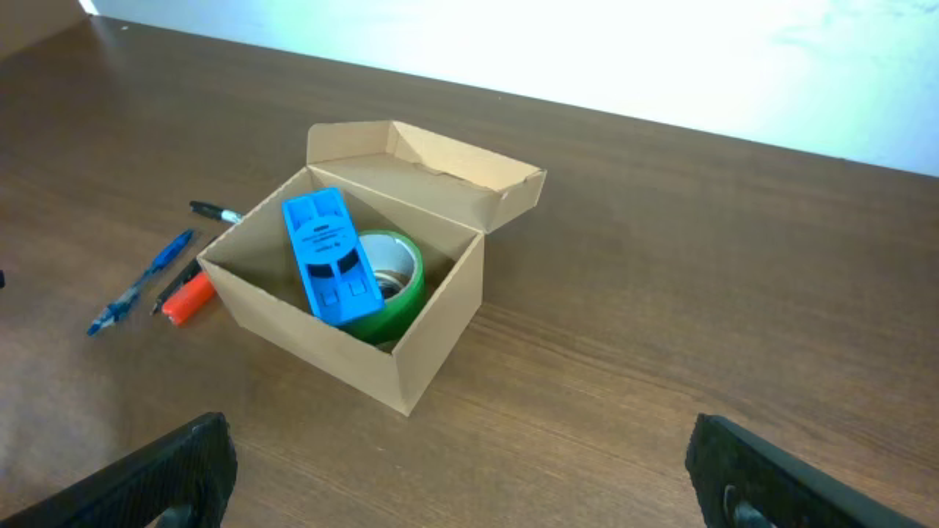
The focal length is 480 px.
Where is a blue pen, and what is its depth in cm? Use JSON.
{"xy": [115, 310], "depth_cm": 46.2}
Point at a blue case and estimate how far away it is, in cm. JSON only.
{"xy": [344, 294], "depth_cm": 37.2}
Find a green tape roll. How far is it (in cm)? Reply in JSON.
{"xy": [392, 254], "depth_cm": 43.1}
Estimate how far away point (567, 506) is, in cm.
35.3
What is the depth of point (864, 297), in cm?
47.8
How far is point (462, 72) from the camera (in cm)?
74.5
